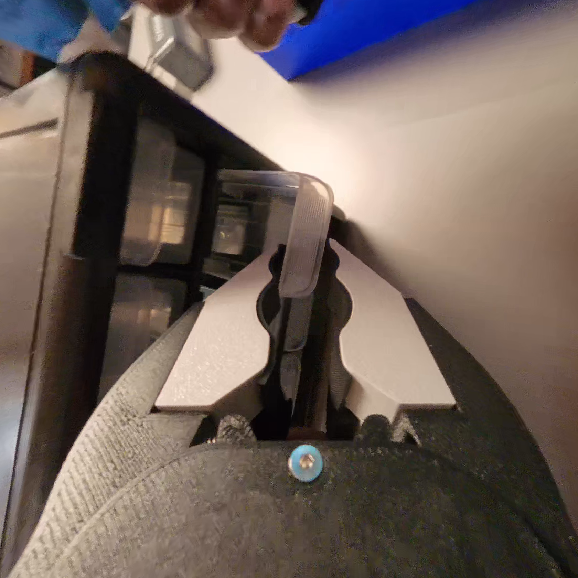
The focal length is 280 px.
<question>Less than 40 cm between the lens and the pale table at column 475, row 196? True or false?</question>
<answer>True</answer>
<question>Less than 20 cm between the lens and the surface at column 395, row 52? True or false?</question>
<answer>False</answer>
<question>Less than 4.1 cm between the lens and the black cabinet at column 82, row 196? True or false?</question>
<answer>False</answer>
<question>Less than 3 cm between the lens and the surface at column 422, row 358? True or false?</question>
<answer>False</answer>
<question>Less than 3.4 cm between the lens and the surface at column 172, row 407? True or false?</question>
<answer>False</answer>
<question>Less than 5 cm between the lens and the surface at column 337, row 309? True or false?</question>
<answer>False</answer>
